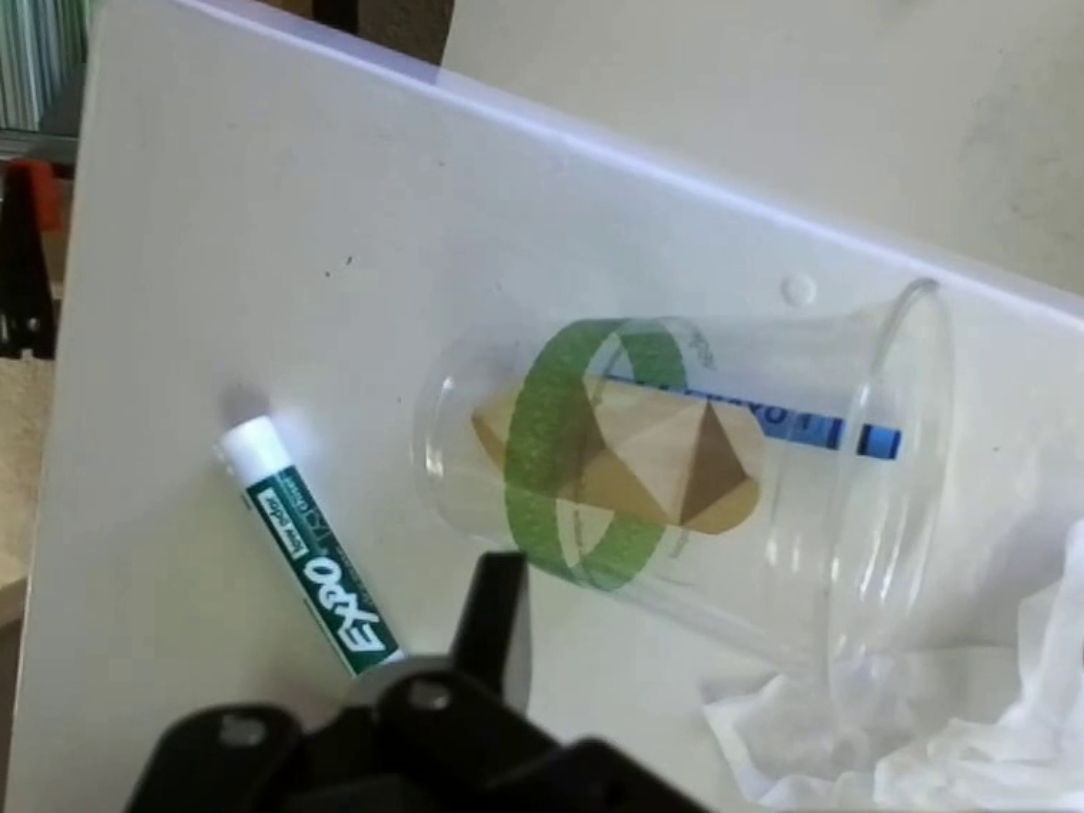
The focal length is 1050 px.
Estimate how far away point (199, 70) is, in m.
0.295
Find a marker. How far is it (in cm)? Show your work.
Position in the image: (252, 453)
Edge pixels: (237, 425), (374, 666)
Size in the image = sqrt((374 - 237)**2 + (666 - 425)**2) = 277 px
Actual size ~ 8.1 cm
Depth = focal length * actual size / size in the image = 1050 * 8.1 / 277 = 30.7 cm
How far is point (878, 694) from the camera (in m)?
0.276
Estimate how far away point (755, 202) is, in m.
0.259
